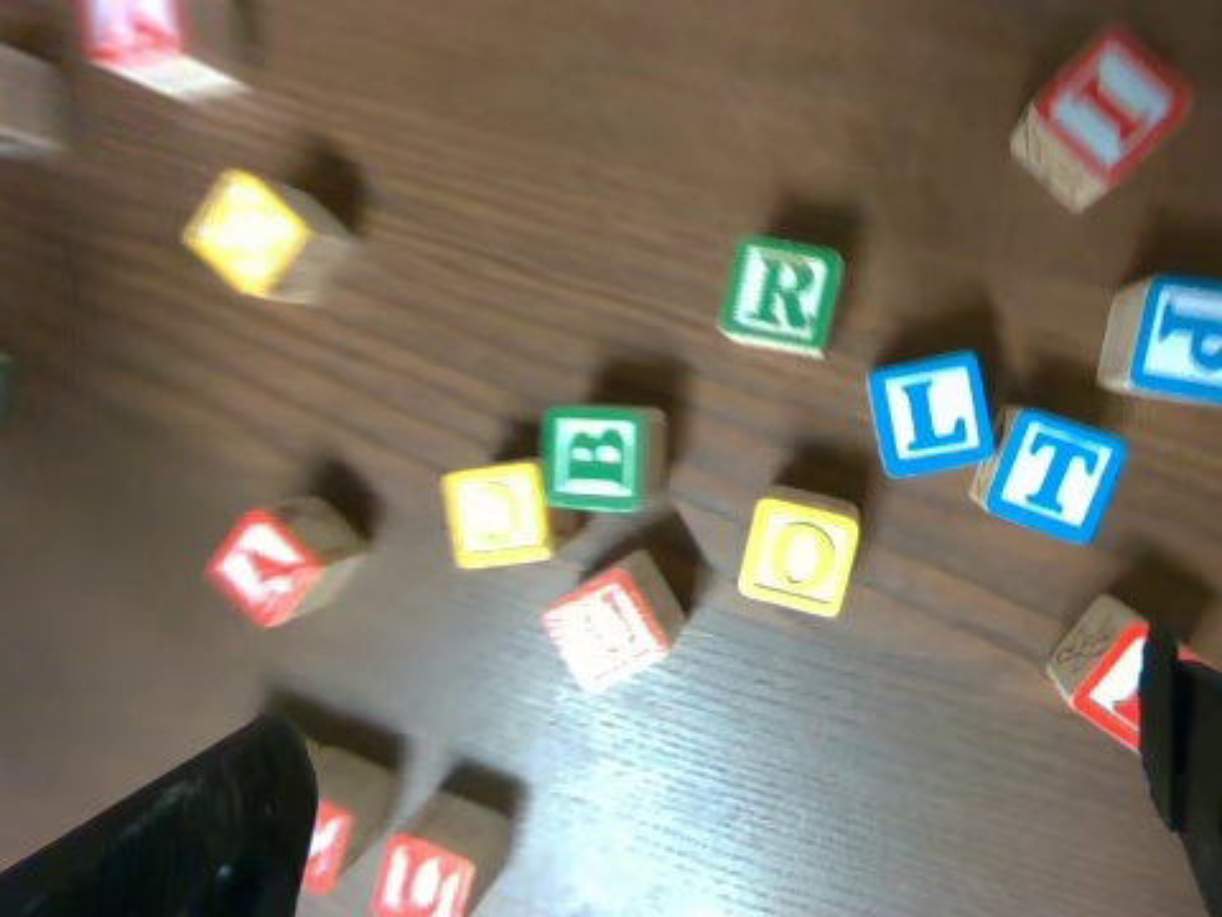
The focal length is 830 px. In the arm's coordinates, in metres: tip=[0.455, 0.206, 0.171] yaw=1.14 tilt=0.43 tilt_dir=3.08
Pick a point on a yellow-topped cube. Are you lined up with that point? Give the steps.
Yellow-topped cube: at (805, 523)
Where the gripper would land: (790, 563)
Gap right in the picture ≈ 0.004 m
Gap up in the picture ≈ 0.012 m
Picture right, in the arm's axes = (cos(yaw), sin(yaw)) = (cos(1.14), sin(1.14)) = (0.418, 0.909)
Picture up, in the arm's axes = (-sin(yaw), cos(yaw)) = (-0.909, 0.418)
Move = gap right × picture right + gap up × picture up = 0.004 × (0.418, 0.909) + 0.012 × (-0.909, 0.418) = (-0.009, 0.009) m
Target = tip + move = (0.455, 0.206) + (-0.009, 0.009) = (0.446, 0.215) m
Distance to move = √((-0.009)² + 0.009²) = 0.013 m
Lined up (within 0.02 m)? 0.013 < 0.02, so yes
